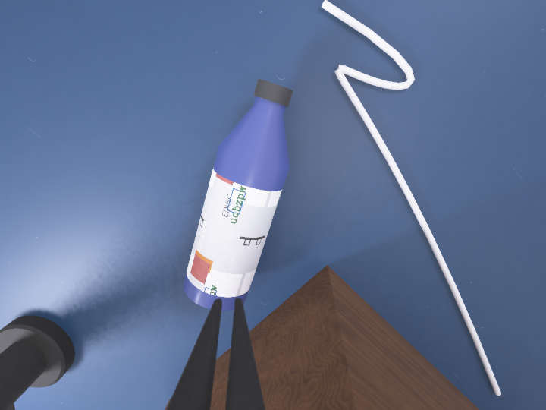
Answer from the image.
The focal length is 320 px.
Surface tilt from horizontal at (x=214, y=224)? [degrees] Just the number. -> 27
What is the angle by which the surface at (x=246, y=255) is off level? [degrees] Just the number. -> 38
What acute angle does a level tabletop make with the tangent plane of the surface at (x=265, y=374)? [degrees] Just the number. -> 90
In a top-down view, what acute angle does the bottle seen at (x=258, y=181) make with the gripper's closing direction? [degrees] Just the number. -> 72
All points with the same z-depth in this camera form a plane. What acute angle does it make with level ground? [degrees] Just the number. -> 17
